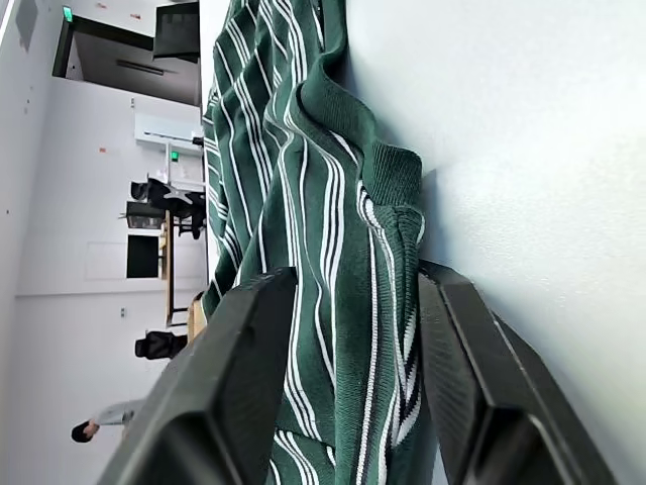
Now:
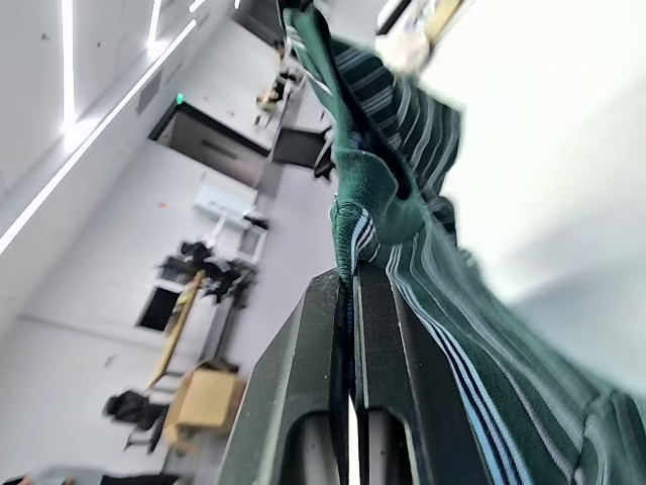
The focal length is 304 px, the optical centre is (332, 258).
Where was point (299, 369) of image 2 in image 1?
on the gripper
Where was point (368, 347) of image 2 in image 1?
on the gripper
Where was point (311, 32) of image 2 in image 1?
moved
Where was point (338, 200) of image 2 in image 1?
moved
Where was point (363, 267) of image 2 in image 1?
on the gripper
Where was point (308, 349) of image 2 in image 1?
on the gripper
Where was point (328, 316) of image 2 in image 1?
on the gripper
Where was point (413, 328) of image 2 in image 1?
on the gripper
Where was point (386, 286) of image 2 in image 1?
on the gripper
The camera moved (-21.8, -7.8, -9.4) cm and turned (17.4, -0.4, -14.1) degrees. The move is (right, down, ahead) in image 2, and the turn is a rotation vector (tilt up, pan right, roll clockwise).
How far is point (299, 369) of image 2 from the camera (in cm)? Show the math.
Same point in image 1: it moves with the camera, so can't triangulate
Estimated depth: about 5.9 cm
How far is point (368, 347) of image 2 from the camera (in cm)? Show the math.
Same point in image 1: it moves with the camera, so can't triangulate
Estimated depth: about 6.2 cm
